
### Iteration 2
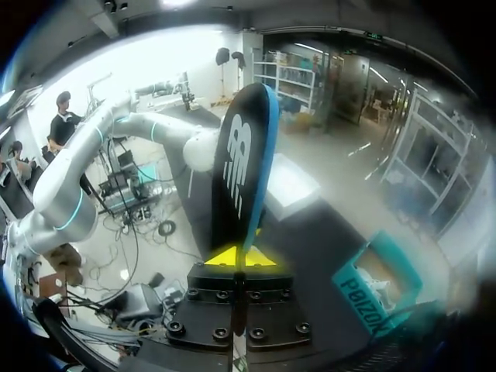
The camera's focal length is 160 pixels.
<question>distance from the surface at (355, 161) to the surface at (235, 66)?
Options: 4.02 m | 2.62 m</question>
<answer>4.02 m</answer>

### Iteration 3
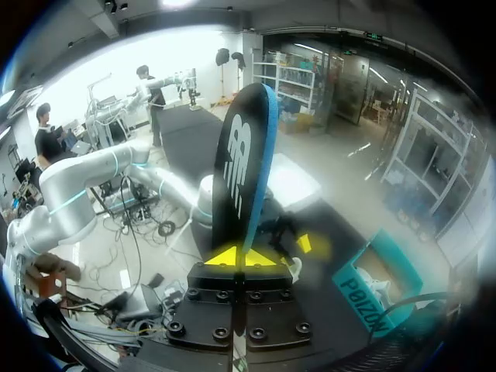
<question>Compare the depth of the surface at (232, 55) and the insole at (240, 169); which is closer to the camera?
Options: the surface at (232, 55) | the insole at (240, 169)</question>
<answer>the insole at (240, 169)</answer>
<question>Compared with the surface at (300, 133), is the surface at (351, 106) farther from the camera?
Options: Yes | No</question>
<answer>Yes</answer>
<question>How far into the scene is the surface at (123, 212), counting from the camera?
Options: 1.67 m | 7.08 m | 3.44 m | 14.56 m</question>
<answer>1.67 m</answer>

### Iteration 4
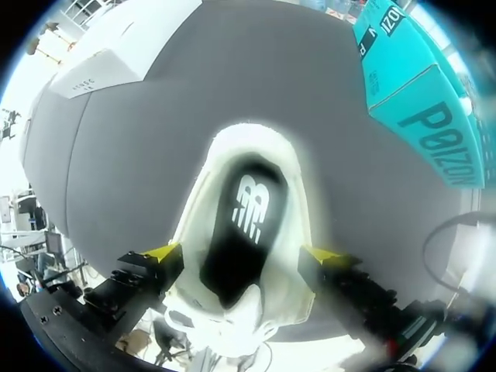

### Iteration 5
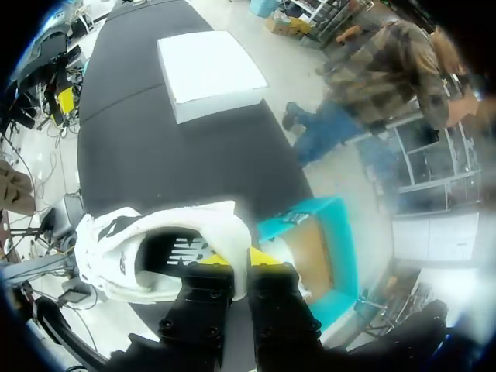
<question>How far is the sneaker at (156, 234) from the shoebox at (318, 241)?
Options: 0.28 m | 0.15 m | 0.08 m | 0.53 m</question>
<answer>0.53 m</answer>
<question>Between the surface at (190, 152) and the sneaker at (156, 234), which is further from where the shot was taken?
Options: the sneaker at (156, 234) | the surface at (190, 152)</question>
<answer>the surface at (190, 152)</answer>
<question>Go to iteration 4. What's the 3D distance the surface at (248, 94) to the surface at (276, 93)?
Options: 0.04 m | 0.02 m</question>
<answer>0.04 m</answer>
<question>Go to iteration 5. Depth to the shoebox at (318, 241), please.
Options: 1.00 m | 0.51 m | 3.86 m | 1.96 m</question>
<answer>0.51 m</answer>
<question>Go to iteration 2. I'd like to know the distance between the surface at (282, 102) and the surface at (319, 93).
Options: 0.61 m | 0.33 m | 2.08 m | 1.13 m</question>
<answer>1.13 m</answer>
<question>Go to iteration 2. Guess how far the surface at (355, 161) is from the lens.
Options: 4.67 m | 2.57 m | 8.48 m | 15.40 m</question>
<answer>2.57 m</answer>
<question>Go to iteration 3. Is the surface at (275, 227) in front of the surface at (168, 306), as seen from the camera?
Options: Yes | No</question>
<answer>Yes</answer>
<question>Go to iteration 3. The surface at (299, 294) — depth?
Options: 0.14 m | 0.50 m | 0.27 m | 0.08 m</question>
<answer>0.50 m</answer>
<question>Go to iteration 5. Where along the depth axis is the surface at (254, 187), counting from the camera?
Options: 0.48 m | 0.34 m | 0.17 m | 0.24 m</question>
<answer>0.48 m</answer>
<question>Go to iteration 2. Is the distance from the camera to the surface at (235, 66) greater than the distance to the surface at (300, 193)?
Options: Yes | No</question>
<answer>Yes</answer>
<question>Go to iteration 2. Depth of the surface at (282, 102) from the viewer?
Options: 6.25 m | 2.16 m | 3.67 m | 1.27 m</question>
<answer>3.67 m</answer>
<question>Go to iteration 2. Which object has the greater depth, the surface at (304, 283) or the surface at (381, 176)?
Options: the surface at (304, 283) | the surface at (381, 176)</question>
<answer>the surface at (381, 176)</answer>
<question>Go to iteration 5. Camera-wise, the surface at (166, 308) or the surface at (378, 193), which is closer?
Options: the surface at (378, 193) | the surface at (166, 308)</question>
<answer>the surface at (166, 308)</answer>
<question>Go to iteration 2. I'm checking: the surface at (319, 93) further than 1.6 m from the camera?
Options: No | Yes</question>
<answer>Yes</answer>
